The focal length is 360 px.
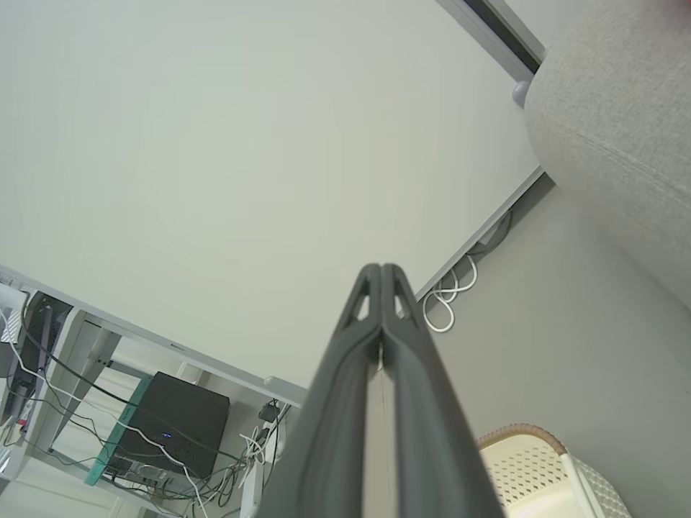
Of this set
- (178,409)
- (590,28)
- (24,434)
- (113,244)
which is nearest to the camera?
(590,28)

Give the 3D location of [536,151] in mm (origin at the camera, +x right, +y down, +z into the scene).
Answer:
(235, -133, 410)

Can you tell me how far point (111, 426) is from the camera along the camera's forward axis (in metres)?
1.72

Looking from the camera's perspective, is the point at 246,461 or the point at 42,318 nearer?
the point at 42,318

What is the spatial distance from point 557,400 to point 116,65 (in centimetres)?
92.6

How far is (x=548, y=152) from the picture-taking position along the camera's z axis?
0.36m

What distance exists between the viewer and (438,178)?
0.73 metres

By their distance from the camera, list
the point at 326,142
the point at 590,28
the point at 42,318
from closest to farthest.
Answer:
the point at 590,28, the point at 326,142, the point at 42,318

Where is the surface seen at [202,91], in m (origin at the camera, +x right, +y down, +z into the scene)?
(-0.255, -0.300, 0.651)

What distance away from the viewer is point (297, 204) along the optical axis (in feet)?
2.51

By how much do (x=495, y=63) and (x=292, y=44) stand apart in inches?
14.48

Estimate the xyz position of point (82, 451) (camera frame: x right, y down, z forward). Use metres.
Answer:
(-1.242, 0.911, 1.736)

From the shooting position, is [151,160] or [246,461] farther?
[246,461]

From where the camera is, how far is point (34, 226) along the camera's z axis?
789 millimetres

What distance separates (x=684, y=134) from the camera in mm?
185

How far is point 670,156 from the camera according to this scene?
0.19 metres

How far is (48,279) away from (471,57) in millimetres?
1031

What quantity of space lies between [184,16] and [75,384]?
1.29 metres

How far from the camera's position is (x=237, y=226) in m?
0.79

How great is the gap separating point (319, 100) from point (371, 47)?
0.425ft

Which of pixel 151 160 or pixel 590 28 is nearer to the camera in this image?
pixel 590 28

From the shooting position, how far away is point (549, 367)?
0.56 metres

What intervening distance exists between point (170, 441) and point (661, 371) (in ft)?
6.98
